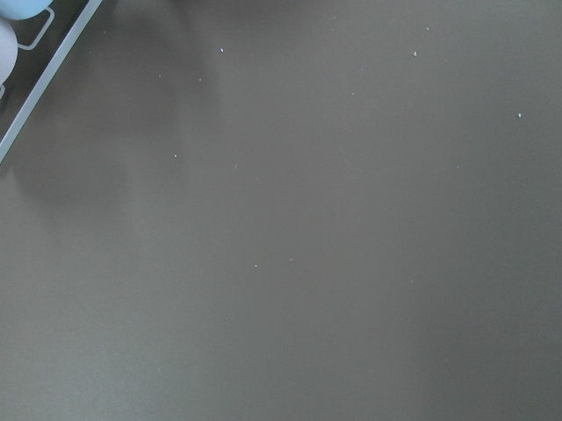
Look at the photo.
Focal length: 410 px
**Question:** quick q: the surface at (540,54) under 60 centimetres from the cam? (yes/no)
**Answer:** Yes.

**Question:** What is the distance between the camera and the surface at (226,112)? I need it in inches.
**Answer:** About 15.5 inches.

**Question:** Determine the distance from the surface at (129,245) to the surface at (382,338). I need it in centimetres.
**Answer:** About 27.2 centimetres.

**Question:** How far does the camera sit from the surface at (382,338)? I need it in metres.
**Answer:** About 0.412 metres.

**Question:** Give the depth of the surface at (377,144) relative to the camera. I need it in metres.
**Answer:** About 0.392 metres.

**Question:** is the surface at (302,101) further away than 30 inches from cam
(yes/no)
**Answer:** No.

